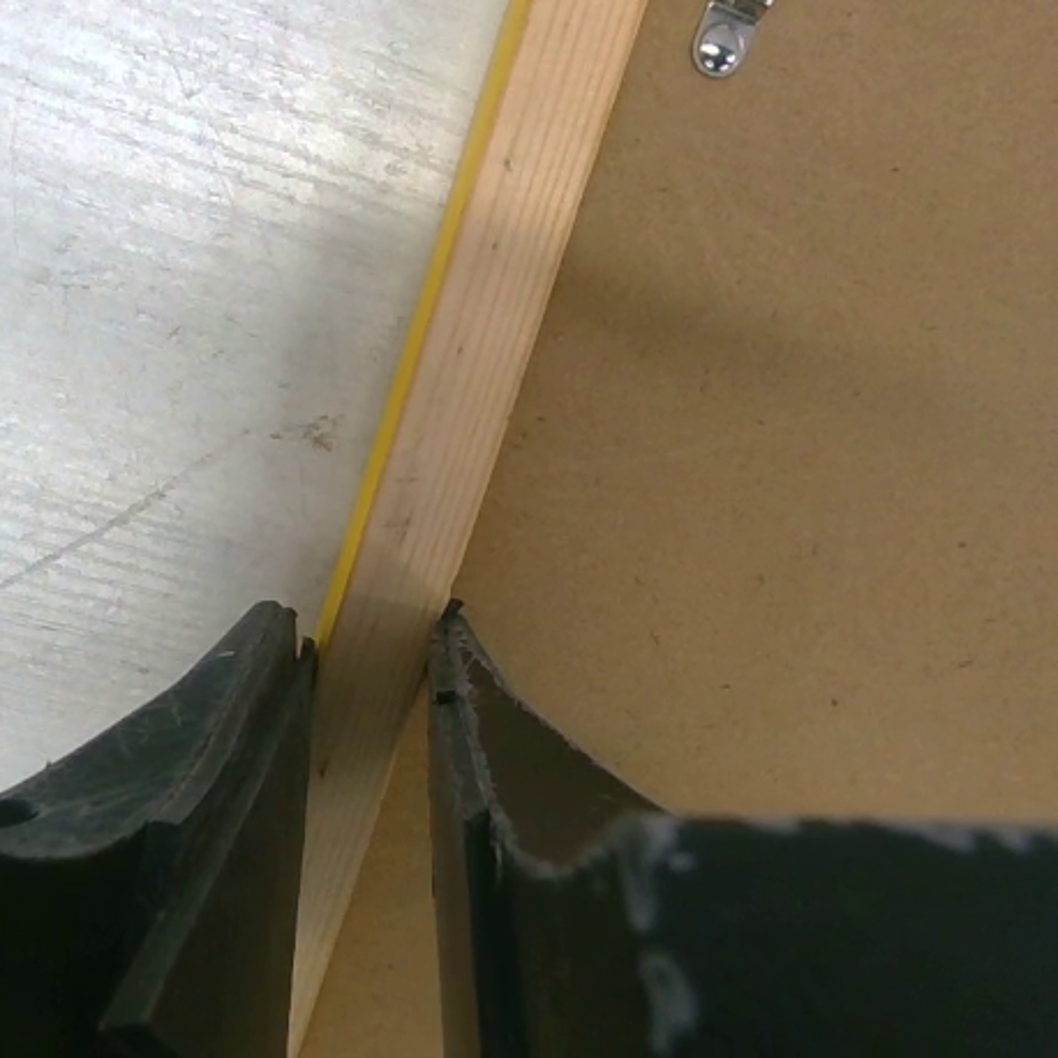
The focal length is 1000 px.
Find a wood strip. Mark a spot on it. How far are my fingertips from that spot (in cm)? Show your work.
Where the fingertips would meet: pixel (364, 630), depth: about 14.9 cm
Wood strip: pixel (373, 608), depth: about 14.2 cm
Forward = object depth - fingertip depth = 14.2 - 14.9 = -0.7 cm
Right of the fingertips: about 0.1 cm
Down from the fingertips: about -0.4 cm
Total distance = sqrt(forward^2 + right^2 + down^2) = sqrt((-0.7)^2 + 0.1^2 + (-0.4)^2) = 0.8 cm
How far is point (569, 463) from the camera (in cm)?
15.6
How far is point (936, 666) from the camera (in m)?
0.171
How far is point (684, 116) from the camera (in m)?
0.145
